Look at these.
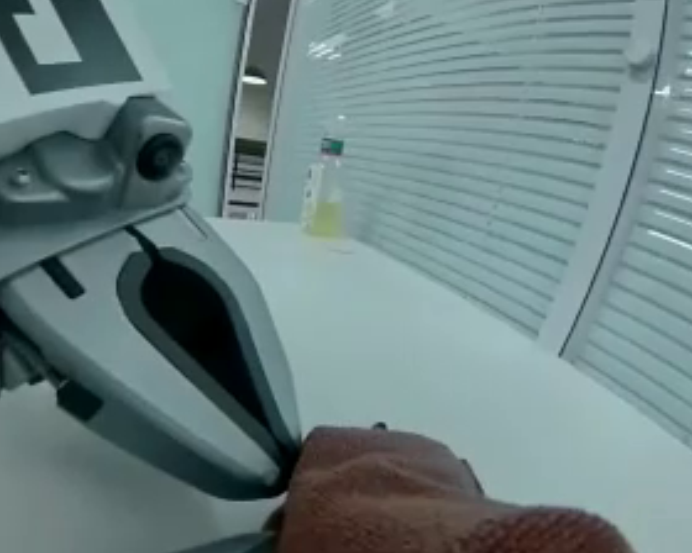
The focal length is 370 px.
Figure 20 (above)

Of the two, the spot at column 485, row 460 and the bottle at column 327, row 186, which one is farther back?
bottle at column 327, row 186
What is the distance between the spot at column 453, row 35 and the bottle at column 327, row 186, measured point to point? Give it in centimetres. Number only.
33.0
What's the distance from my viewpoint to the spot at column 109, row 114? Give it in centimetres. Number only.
10.3
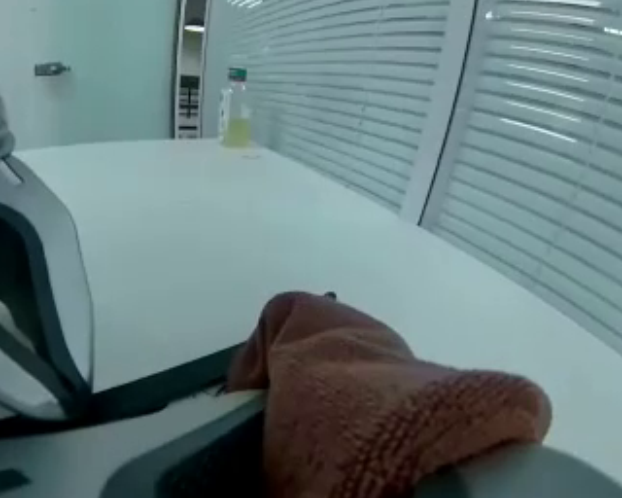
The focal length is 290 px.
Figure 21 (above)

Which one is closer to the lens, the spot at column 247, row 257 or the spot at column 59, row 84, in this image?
spot at column 247, row 257
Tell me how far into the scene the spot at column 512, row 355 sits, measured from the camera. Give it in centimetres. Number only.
19.0
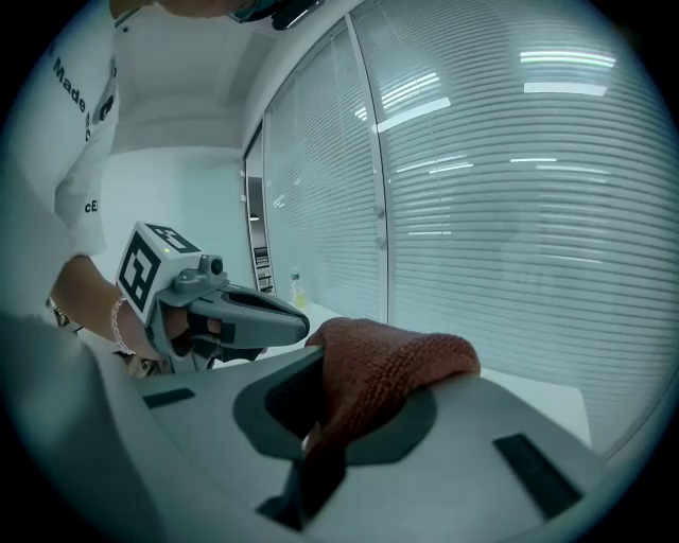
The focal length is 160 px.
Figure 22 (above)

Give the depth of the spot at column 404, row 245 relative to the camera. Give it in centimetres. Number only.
46.0
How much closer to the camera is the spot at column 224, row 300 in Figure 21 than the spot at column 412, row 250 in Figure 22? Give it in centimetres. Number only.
24.5
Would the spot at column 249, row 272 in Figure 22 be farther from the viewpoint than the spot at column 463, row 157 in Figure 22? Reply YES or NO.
YES.
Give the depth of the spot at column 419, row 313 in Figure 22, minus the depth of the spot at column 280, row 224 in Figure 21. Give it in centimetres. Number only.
13.9
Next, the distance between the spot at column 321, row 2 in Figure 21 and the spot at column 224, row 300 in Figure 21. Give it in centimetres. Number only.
59.1
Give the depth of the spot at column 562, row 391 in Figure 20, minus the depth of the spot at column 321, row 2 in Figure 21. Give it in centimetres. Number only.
-17.6
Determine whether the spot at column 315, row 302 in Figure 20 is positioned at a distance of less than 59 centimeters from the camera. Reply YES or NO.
YES.
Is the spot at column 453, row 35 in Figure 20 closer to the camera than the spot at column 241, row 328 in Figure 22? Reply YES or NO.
NO.
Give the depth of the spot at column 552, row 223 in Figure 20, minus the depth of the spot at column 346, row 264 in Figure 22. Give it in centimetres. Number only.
-23.1
